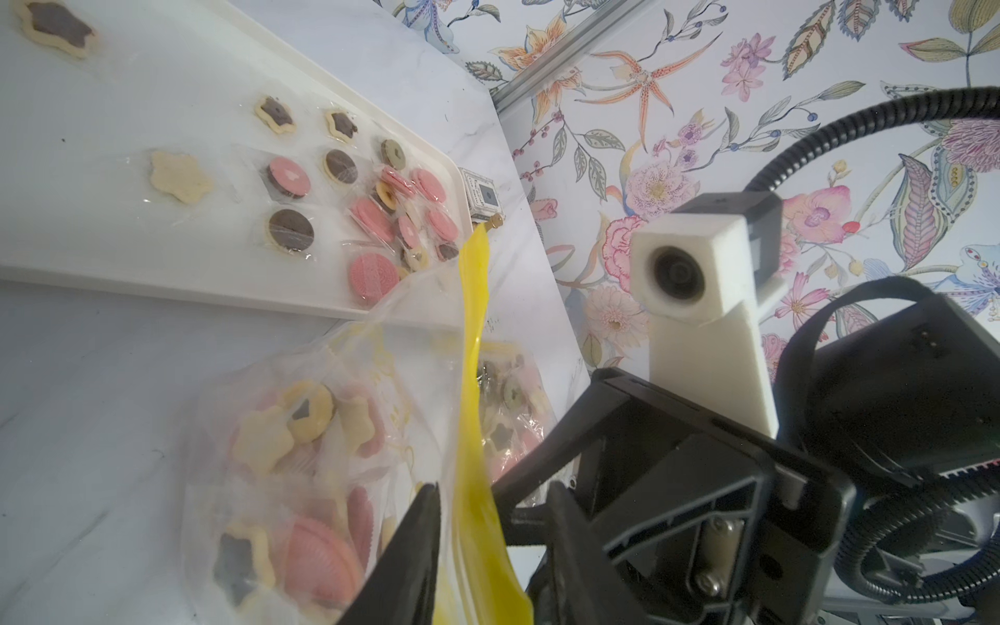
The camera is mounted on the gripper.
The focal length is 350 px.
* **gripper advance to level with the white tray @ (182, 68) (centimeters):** 22.0
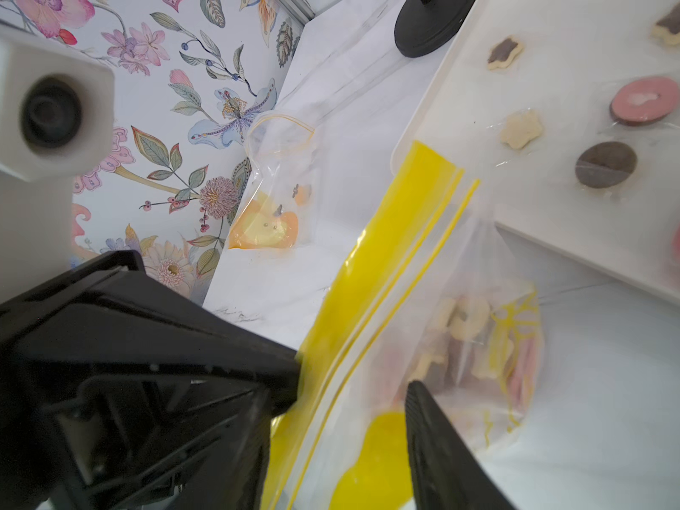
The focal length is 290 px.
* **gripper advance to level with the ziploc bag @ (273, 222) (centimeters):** 33.8
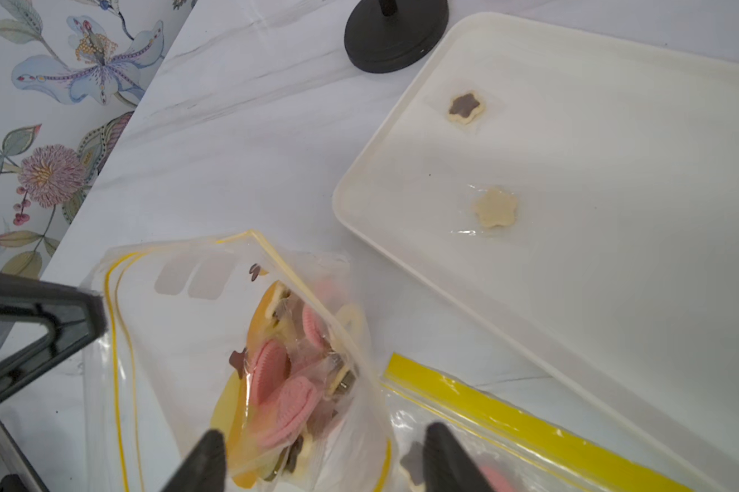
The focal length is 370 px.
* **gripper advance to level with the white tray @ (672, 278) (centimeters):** 13.8
